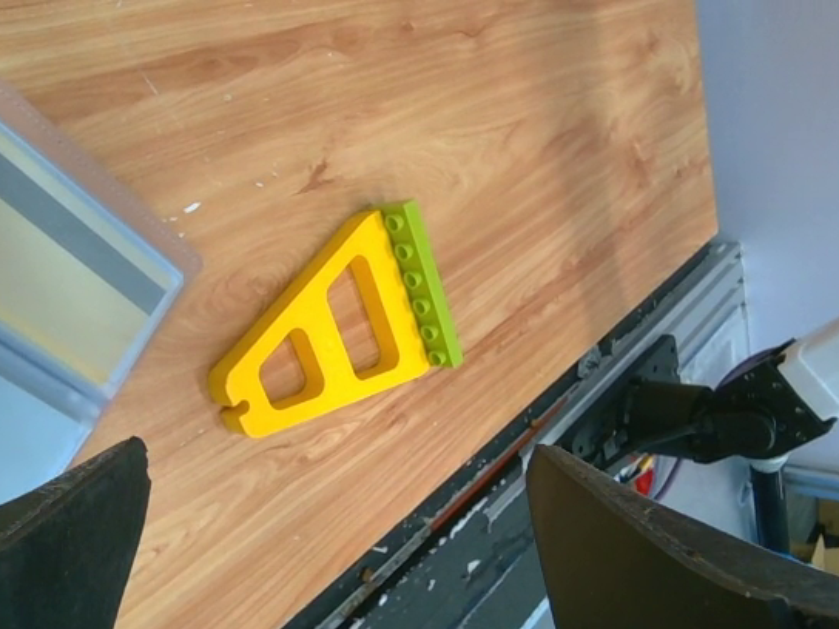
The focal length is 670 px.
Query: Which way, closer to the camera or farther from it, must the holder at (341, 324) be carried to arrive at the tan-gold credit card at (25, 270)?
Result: closer
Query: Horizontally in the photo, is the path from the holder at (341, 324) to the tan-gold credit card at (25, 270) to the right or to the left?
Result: left
